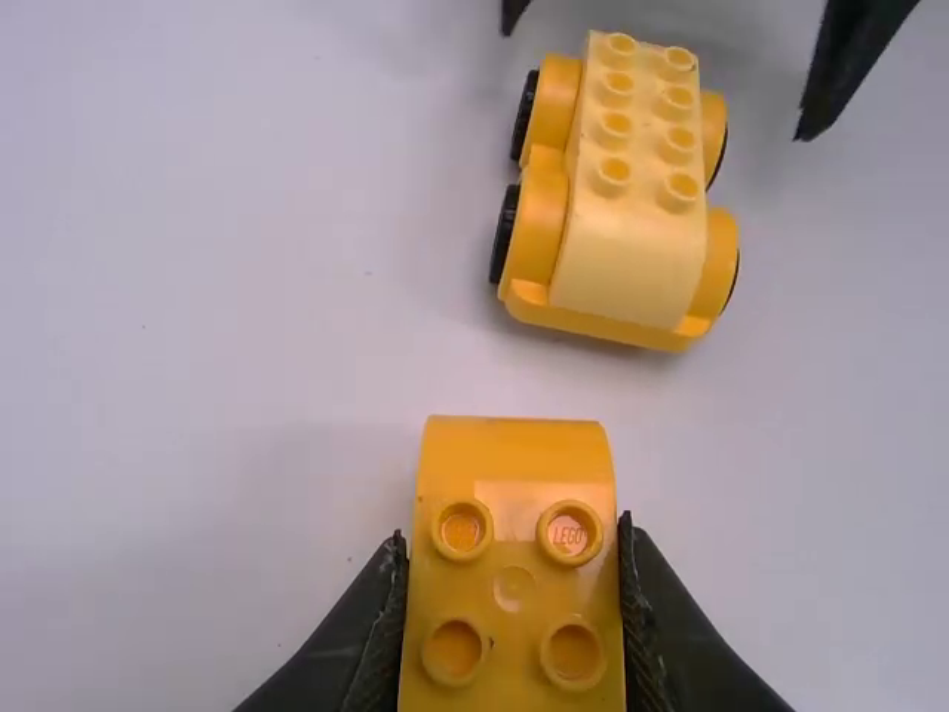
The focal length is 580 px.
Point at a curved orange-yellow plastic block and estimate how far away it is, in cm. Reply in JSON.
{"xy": [512, 619], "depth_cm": 8.4}
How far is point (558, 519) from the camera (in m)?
0.090
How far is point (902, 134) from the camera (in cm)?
22.8
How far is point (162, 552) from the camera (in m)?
0.120
